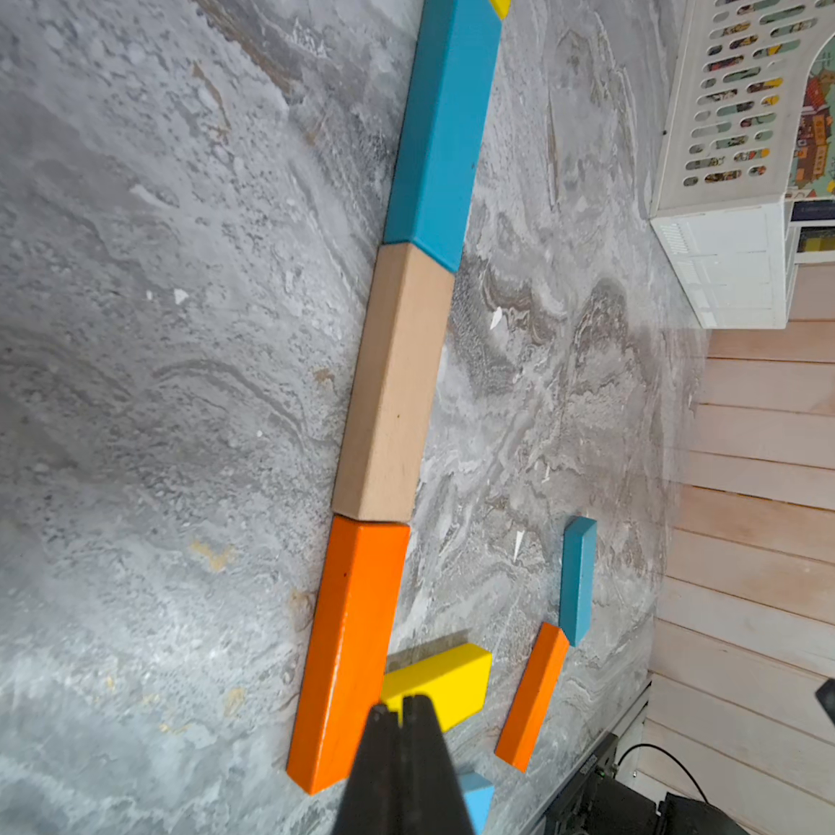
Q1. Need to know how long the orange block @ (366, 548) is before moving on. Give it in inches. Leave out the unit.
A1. 3.5

